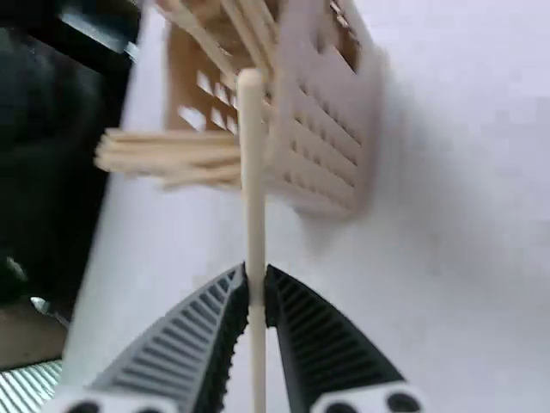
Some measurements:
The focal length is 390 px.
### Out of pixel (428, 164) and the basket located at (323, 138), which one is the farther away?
pixel (428, 164)

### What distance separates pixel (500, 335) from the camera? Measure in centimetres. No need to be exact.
25 centimetres

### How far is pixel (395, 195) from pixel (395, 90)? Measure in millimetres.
79 millimetres

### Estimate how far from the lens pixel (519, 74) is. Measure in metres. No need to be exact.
0.26 metres

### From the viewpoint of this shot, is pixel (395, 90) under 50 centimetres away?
yes

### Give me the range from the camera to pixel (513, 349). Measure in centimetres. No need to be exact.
25 centimetres

